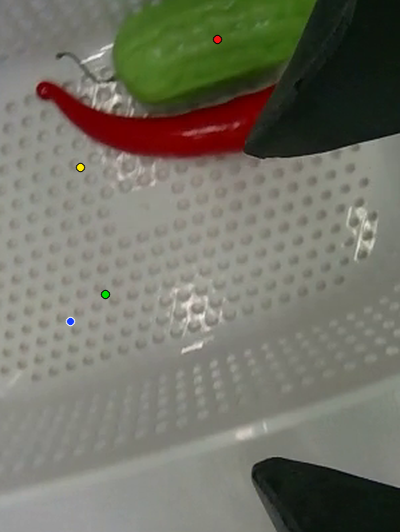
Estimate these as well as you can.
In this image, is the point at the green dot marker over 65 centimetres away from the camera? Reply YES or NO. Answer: NO
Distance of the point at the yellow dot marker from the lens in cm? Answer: Roughly 31.4 centimetres from the viewpoint.
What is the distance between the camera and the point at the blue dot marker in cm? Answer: I'd say 32.9 centimetres.
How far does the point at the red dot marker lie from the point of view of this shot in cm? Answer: About 26.0 centimetres from the camera.
